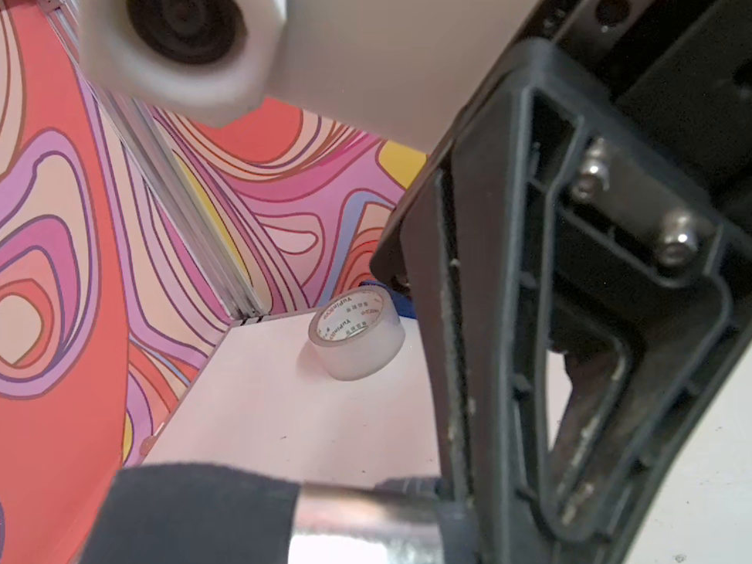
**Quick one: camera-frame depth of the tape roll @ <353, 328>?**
I'd say 23 in.

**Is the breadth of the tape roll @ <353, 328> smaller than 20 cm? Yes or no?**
yes

